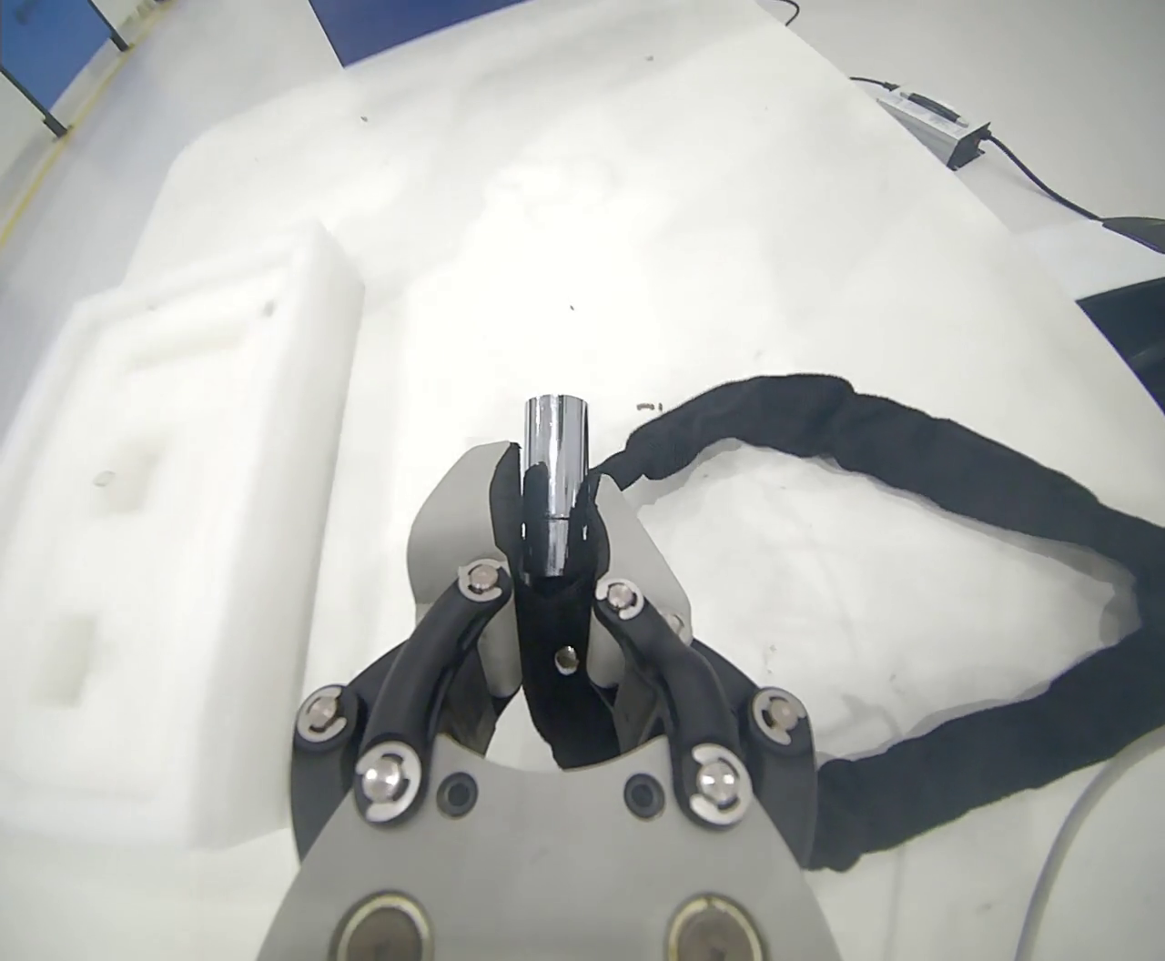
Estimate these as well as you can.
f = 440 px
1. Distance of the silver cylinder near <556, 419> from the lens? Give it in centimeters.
Around 12.7 centimeters.
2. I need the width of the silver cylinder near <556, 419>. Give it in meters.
The silver cylinder near <556, 419>: about 0.016 meters.
